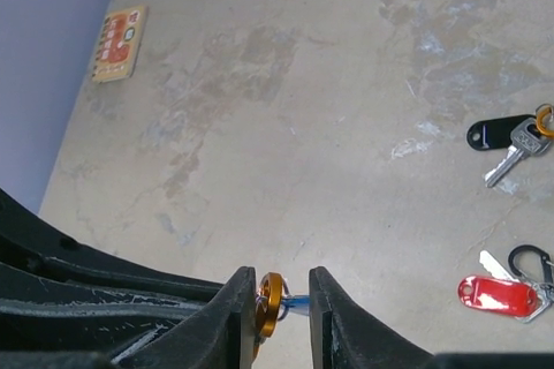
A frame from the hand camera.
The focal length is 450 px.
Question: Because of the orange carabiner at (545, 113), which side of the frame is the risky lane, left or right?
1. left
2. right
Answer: 2.

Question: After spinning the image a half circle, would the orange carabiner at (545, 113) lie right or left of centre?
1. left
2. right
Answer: 1.

